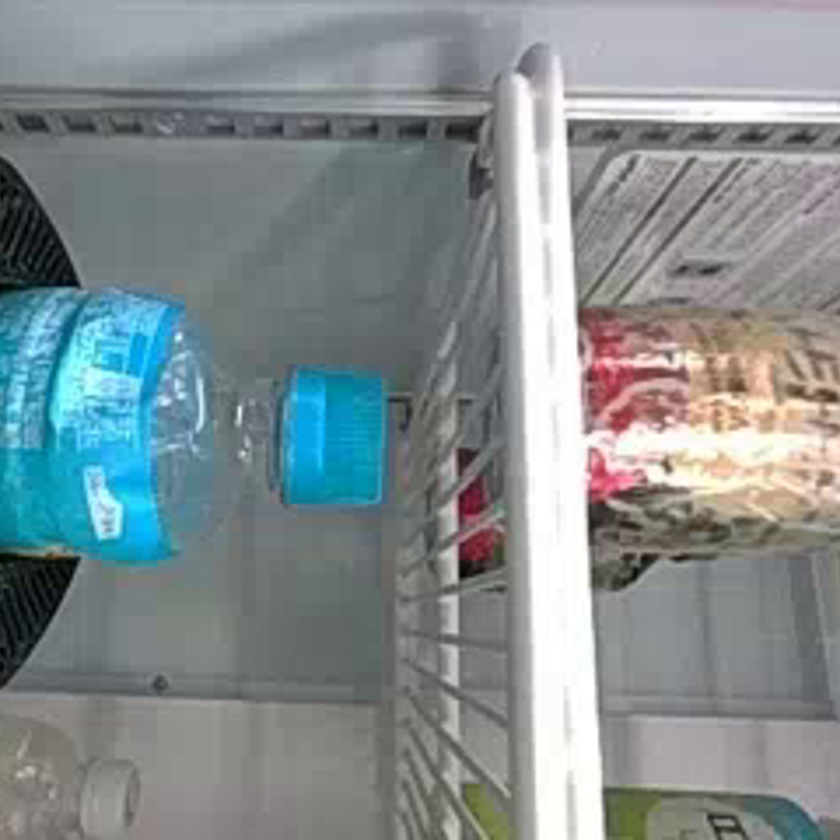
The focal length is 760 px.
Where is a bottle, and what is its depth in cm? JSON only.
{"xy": [19, 421], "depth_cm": 15.0}
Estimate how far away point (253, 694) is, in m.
0.482
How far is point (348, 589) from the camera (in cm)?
49.7
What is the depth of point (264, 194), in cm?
26.0
